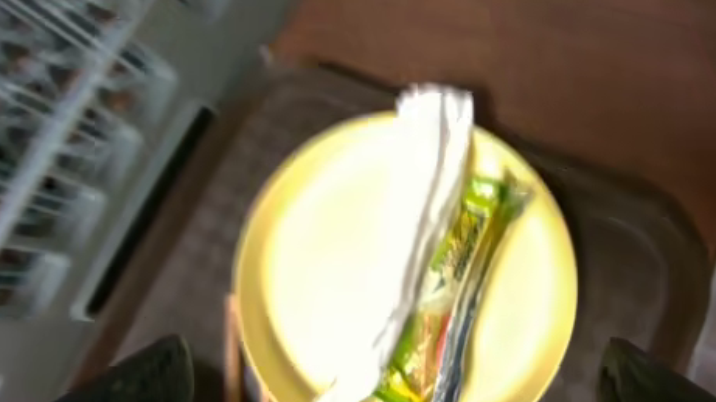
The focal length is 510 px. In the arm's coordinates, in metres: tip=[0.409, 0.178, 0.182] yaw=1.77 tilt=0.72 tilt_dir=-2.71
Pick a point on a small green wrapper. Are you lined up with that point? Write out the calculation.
Small green wrapper: pixel (454, 300)
Spot straight below the gripper: (458, 352)
Offset right in the picture ~ -0.001 m
Offset up in the picture ~ 0.027 m
Picture right, in the arm's axes = (cos(yaw), sin(yaw)) = (cos(1.77), sin(1.77)) = (-0.198, 0.980)
Picture up, in the arm's axes = (-sin(yaw), cos(yaw)) = (-0.980, -0.198)
Move = offset right * picture right + offset up * picture up = -0.001 * (-0.198, 0.980) + 0.027 * (-0.980, -0.198) = (-0.026, -0.006) m
Target = tip + move = (0.409, 0.178) + (-0.026, -0.006) = (0.383, 0.172) m
Length of the move = sqrt((-0.026)**2 + (-0.006)**2) = 0.027 m
Lined up (within 0.02 m)? 0.027 >= 0.02, so no
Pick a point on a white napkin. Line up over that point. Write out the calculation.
White napkin: pixel (417, 232)
Spot straight below the gripper: (458, 352)
Offset right in the picture ~ -0.018 m
Offset up in the picture ~ 0.060 m
Picture right, in the arm's axes = (cos(yaw), sin(yaw)) = (cos(1.77), sin(1.77)) = (-0.198, 0.980)
Picture up, in the arm's axes = (-sin(yaw), cos(yaw)) = (-0.980, -0.198)
Move = offset right * picture right + offset up * picture up = -0.018 * (-0.198, 0.980) + 0.060 * (-0.980, -0.198) = (-0.055, -0.030) m
Target = tip + move = (0.409, 0.178) + (-0.055, -0.030) = (0.354, 0.148) m
Length of the move = sqrt((-0.055)**2 + (-0.030)**2) = 0.063 m
Lined up already (within 0.02 m)? 0.063 >= 0.02, so no
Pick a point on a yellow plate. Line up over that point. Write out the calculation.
Yellow plate: pixel (317, 277)
Spot straight below the gripper: (458, 352)
Offset right in the picture ~ -0.082 m
Offset up in the picture ~ 0.041 m
Picture right, in the arm's axes = (cos(yaw), sin(yaw)) = (cos(1.77), sin(1.77)) = (-0.198, 0.980)
Picture up, in the arm's axes = (-sin(yaw), cos(yaw)) = (-0.980, -0.198)
Move = offset right * picture right + offset up * picture up = -0.082 * (-0.198, 0.980) + 0.041 * (-0.980, -0.198) = (-0.024, -0.088) m
Target = tip + move = (0.409, 0.178) + (-0.024, -0.088) = (0.385, 0.090) m
Length of the move = sqrt((-0.024)**2 + (-0.088)**2) = 0.091 m
Lined up already (within 0.02 m)? 0.091 >= 0.02, so no
